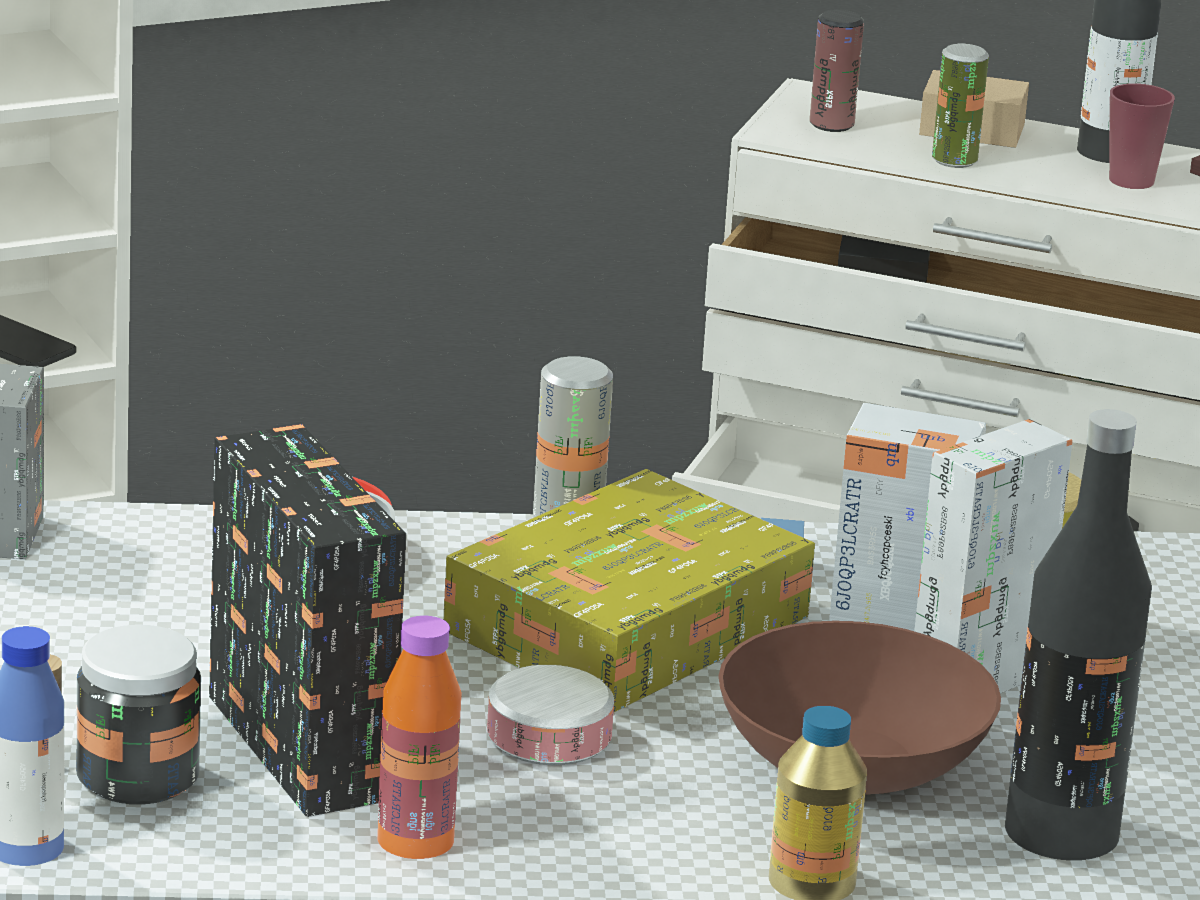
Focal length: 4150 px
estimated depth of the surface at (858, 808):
8.6 ft
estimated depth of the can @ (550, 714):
9.1 ft
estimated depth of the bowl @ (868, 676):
9.4 ft
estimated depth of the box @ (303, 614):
8.7 ft
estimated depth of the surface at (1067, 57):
20.9 ft
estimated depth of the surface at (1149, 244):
15.2 ft
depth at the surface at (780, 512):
15.5 ft
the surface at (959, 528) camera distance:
9.3 ft
